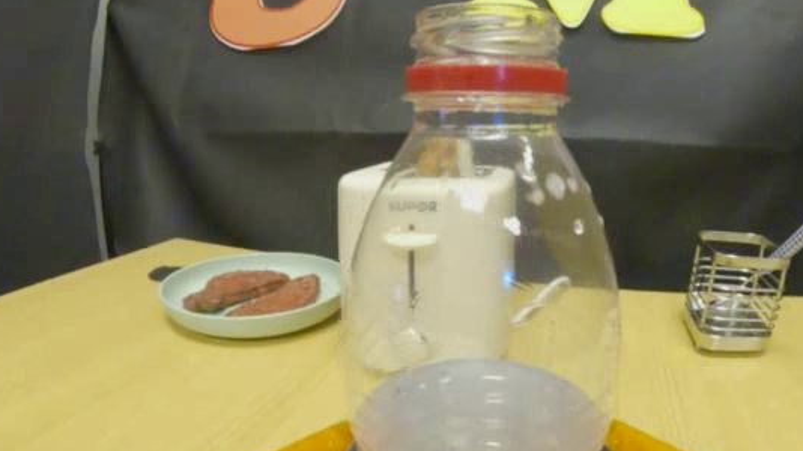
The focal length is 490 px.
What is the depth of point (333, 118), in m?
0.686
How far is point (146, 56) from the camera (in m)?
0.764
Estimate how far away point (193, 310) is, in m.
0.431
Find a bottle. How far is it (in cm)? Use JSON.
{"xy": [483, 299], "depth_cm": 8.9}
